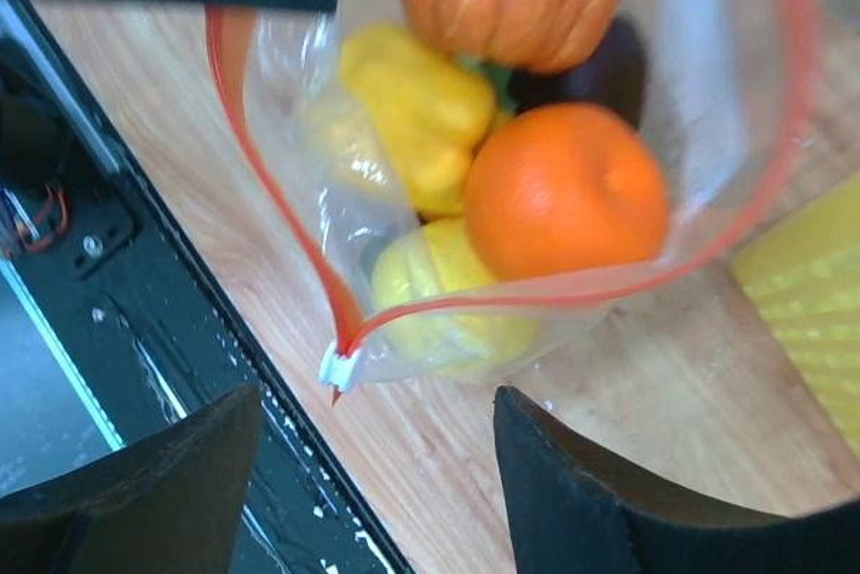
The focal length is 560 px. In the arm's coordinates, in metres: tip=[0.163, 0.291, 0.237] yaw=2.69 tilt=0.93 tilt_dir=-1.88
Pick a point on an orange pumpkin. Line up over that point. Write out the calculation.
Orange pumpkin: pixel (535, 30)
Going straight down, the gripper lands at: (450, 374)
Offset right in the picture ≈ 0.044 m
Offset up in the picture ≈ 0.118 m
Picture right, in the arm's axes = (cos(yaw), sin(yaw)) = (cos(2.69), sin(2.69)) = (-0.900, 0.436)
Picture up, in the arm's axes = (-sin(yaw), cos(yaw)) = (-0.436, -0.900)
Move = offset right · picture right + offset up · picture up = 0.044 · (-0.900, 0.436) + 0.118 · (-0.436, -0.900) = (-0.091, -0.087) m
Goal = tip + move = (0.163, 0.291) + (-0.091, -0.087) = (0.072, 0.204) m
Distance to move = √((-0.091)² + (-0.087)²) = 0.126 m
Lined up before moving (within 0.02 m)? 0.126 ≥ 0.02, so no
